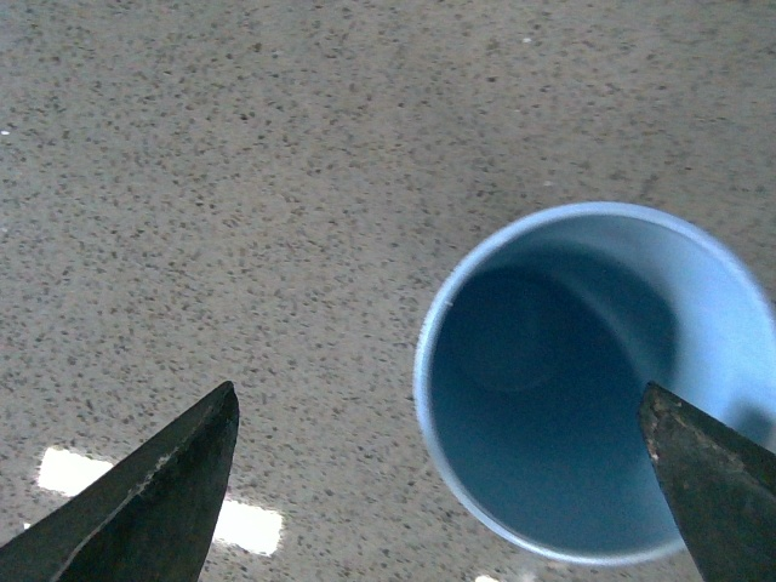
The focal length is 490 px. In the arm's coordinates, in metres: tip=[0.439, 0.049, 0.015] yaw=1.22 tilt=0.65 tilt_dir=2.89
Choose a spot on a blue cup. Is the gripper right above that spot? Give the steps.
Blue cup: pixel (591, 300)
Going straight down, the gripper lands at: (429, 399)
Offset right in the image ≈ 0.064 m
Offset up in the image ≈ 0.033 m
Image right, in the arm's axes = (cos(yaw), sin(yaw)) = (cos(1.22), sin(1.22)) = (0.344, 0.939)
Image up, in the arm's axes = (-sin(yaw), cos(yaw)) = (-0.939, 0.344)
Move = offset right * image right + offset up * image up = 0.064 * (0.344, 0.939) + 0.033 * (-0.939, 0.344) = (-0.009, 0.071) m
Target = tip + move = (0.439, 0.049) + (-0.009, 0.071) = (0.430, 0.120) m
Length of the move = sqrt((-0.009)^2 + 0.071^2) = 0.072 m
Lined up (within 0.02 m)? 0.072 >= 0.02, so no
